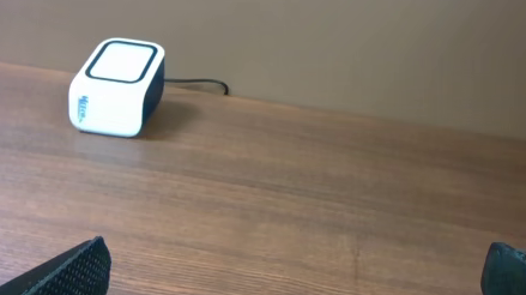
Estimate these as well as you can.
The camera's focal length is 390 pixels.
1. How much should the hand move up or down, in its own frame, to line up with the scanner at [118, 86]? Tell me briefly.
It's 3.5 in down.
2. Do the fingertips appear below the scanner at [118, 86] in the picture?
Yes.
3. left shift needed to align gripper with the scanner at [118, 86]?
Yes
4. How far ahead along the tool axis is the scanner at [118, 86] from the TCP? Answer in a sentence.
The remaining forward travel before the fingers are even with the scanner at [118, 86] is 14.3 in.
